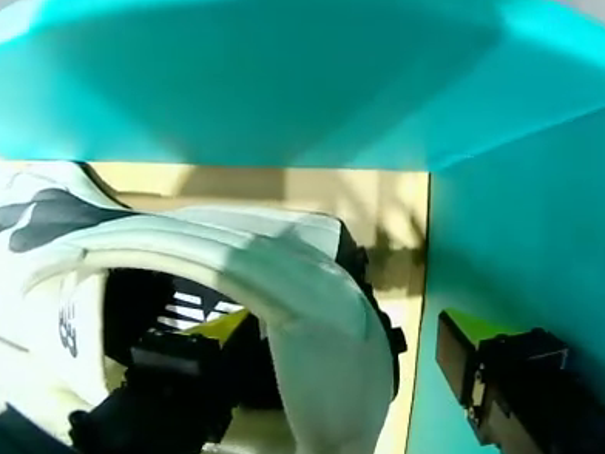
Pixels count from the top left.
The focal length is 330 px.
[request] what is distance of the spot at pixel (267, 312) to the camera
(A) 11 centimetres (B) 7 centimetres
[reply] (B)
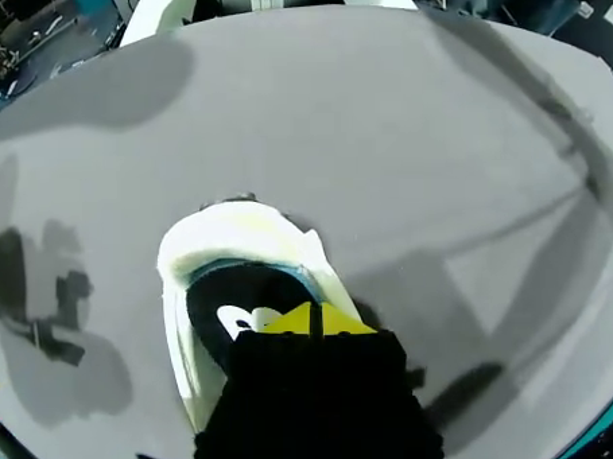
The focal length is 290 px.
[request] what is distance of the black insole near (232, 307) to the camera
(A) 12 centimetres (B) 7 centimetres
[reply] (A)
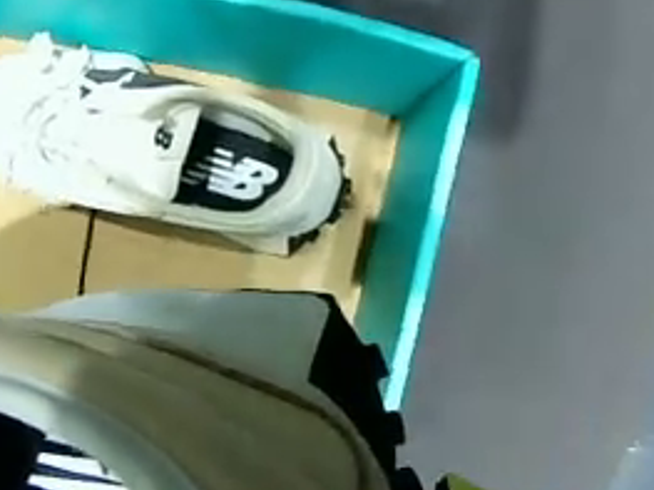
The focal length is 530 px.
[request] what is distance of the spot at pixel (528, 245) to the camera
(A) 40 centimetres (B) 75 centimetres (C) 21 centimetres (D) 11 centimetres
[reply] (A)
